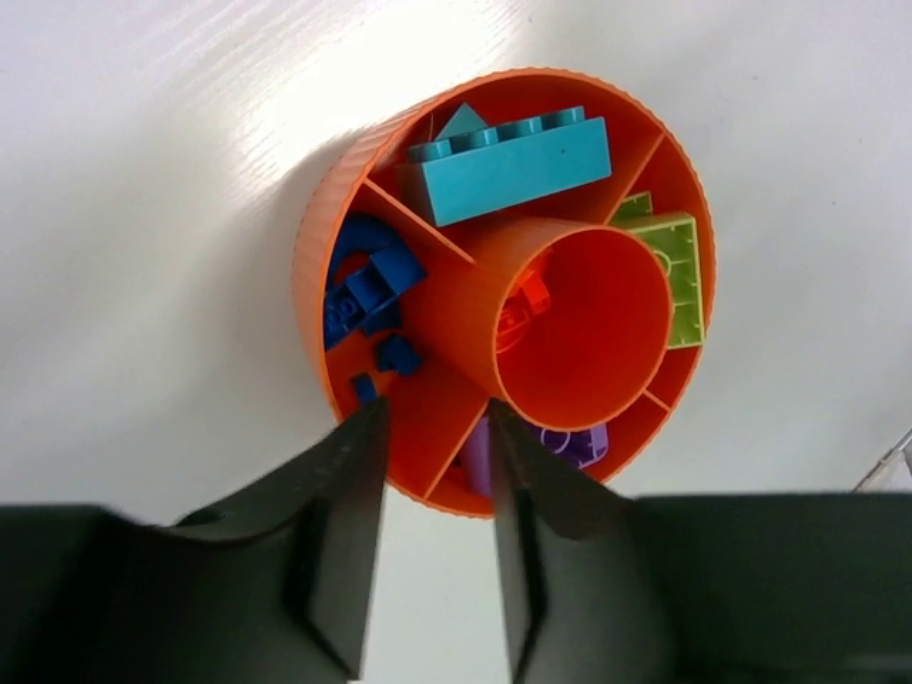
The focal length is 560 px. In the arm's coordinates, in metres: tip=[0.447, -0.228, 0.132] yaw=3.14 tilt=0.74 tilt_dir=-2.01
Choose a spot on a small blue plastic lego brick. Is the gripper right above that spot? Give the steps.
Small blue plastic lego brick: pixel (396, 355)
Where the gripper would land: (366, 345)
Error right in the image ≈ 0.011 m
Error up in the image ≈ -0.004 m
Image right, in the arm's axes = (cos(yaw), sin(yaw)) = (cos(3.14), sin(3.14)) = (-1.000, 0.002)
Image up, in the arm's axes = (-sin(yaw), cos(yaw)) = (-0.002, -1.000)
Move = error right × image right + error up × image up = 0.011 × (-1.000, 0.002) + (-0.004) × (-0.002, -1.000) = (-0.011, 0.004) m
Goal = tip + move = (0.447, -0.228) + (-0.011, 0.004) = (0.436, -0.224) m
Distance to move = √((-0.011)² + 0.004²) = 0.012 m
Lined up (within 0.02 m)? 0.012 < 0.02, so yes
